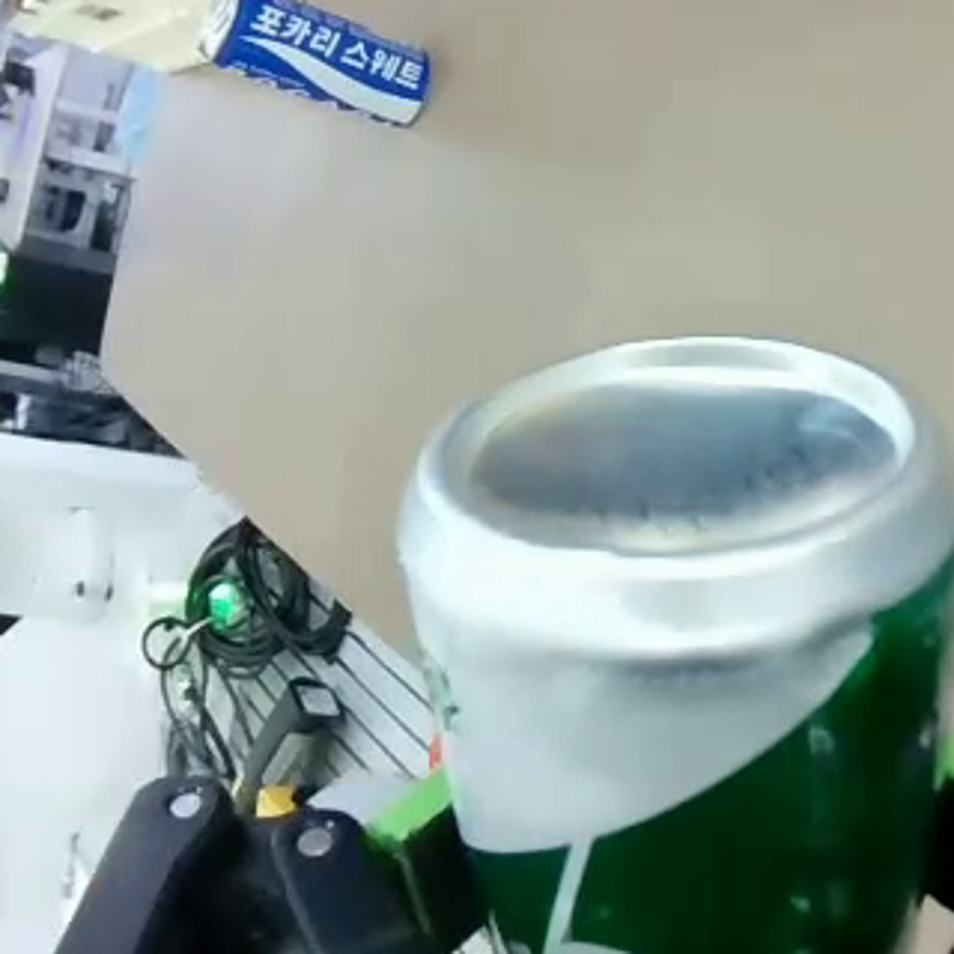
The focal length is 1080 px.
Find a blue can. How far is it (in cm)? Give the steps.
Location: (293, 46)
Endpoints: (305, 93), (332, 14)
Apparent span = √((332 - 305)² + (93 - 14)²) = 83 px
Physical span ≈ 4.6 cm
Depth = focal length × physical span / apparent span = 1080 × 4.6 / 83 = 59.9 cm
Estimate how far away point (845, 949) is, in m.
0.090
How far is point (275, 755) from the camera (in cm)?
81.1
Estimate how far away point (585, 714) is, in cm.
7.9
